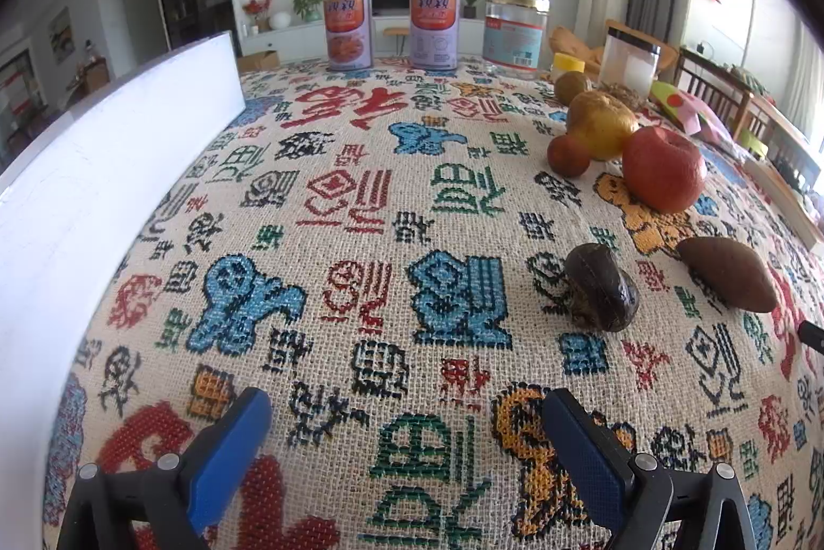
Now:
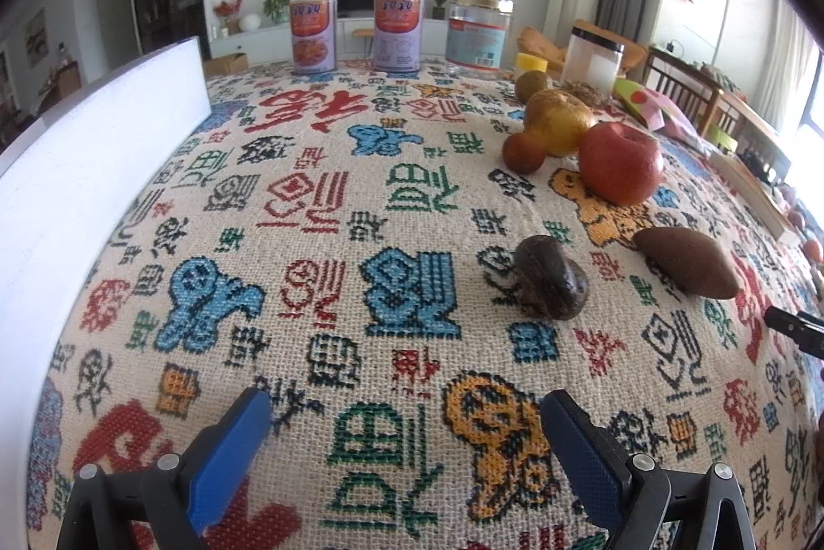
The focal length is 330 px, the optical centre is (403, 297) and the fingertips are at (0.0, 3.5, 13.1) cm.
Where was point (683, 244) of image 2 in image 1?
[725, 255]
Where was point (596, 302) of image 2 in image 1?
[643, 313]
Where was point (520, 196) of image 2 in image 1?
[567, 200]
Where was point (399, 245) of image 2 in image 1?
[447, 248]
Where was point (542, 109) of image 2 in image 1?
[585, 111]
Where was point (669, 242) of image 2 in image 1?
[711, 253]
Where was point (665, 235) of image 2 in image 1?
[708, 245]
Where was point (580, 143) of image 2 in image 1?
[624, 147]
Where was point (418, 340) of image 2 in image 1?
[468, 349]
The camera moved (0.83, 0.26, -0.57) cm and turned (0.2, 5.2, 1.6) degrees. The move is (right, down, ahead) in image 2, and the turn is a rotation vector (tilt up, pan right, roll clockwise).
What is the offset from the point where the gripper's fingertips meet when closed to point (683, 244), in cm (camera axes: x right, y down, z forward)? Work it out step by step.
In image 1: (725, 255)
Lens distortion: too large to triangulate
Estimated depth ≈ 14.8 cm
Right of the camera ≈ 17.4 cm
Down from the camera ≈ -3.3 cm
From the fingertips = (right, down, depth) - fingertips = (17.4, -3.3, 14.8) - (0.0, 3.5, 13.1) = (17.4, -6.8, 1.7) cm
Is that point where the fingertips would close? no
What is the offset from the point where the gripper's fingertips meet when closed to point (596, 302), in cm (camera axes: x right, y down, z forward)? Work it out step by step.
In image 1: (643, 313)
Lens distortion: too large to triangulate
Estimated depth ≈ 15.0 cm
Right of the camera ≈ 9.9 cm
Down from the camera ≈ 0.2 cm
From the fingertips = (right, down, depth) - fingertips = (9.9, 0.2, 15.0) - (0.0, 3.5, 13.1) = (9.9, -3.3, 1.9) cm
Is that point where the fingertips would close? no
